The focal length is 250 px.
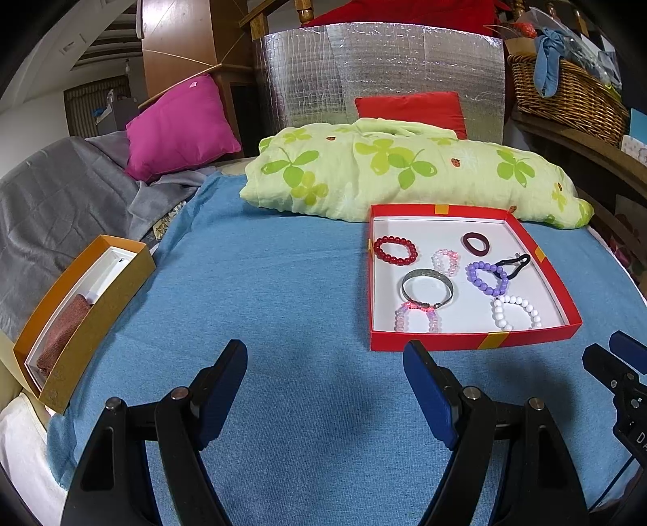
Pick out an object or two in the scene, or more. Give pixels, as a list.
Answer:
- orange box (105, 307)

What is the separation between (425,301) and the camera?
0.263m

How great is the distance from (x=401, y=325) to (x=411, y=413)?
0.301 feet

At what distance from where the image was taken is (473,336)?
0.630ft

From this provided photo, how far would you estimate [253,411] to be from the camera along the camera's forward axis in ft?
0.646

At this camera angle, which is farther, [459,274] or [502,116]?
[502,116]

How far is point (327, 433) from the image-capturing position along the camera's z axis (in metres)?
0.177

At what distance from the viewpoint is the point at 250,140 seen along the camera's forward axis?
34.54 inches

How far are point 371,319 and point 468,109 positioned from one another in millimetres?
992

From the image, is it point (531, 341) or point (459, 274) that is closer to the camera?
point (531, 341)

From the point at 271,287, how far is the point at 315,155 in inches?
10.45

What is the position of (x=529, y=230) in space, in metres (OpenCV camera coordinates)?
(0.399, -0.092, 0.352)

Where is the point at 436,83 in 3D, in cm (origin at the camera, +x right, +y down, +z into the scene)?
(43.6, -74.9, 66.7)

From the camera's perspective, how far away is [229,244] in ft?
1.413

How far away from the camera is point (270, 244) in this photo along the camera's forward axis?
1.332ft

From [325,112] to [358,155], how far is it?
0.636m

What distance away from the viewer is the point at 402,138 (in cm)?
42.3
